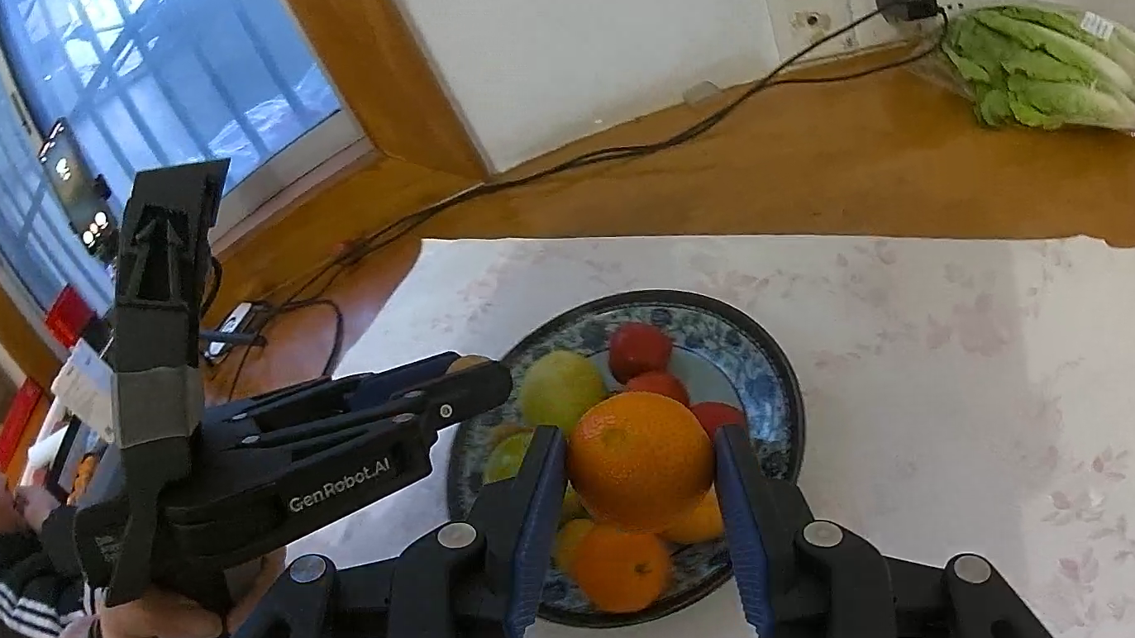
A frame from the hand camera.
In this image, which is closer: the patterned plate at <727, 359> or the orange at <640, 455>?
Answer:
the orange
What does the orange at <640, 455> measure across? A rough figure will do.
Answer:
3 cm
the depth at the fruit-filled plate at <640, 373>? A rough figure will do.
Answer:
23 cm
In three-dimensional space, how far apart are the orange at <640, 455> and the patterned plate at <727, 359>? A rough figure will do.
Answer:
14 cm
